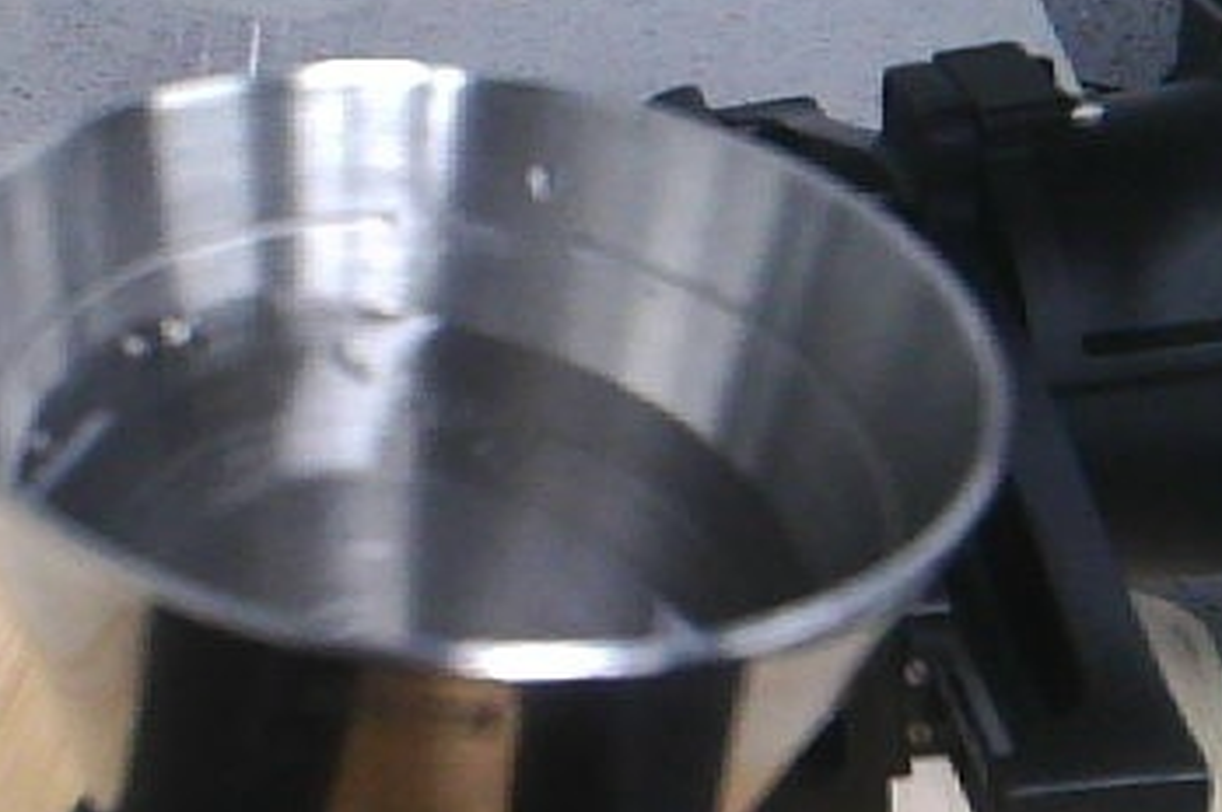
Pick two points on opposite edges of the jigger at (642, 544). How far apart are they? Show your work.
Real size ~ 4.2 cm
Edges: (83, 757), (1003, 408)
Size in pixels = sqrt((1003 - 83)**2 + (757 - 408)**2) = 984 px
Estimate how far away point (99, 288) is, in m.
0.086
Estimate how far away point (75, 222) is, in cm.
8.4
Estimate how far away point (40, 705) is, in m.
0.236
